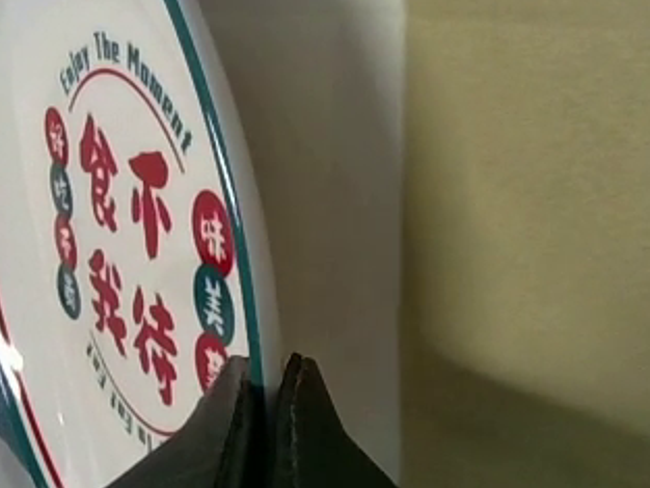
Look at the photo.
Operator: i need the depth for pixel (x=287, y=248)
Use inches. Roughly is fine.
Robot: approximately 7 inches
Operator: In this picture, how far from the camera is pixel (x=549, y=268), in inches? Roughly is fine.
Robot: approximately 5 inches
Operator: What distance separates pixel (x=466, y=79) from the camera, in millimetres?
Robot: approximately 131 millimetres
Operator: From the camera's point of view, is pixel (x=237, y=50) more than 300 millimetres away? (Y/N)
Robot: N
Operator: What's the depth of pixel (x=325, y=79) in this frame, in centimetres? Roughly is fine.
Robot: approximately 16 centimetres
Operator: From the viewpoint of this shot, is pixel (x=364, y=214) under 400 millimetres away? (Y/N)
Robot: Y
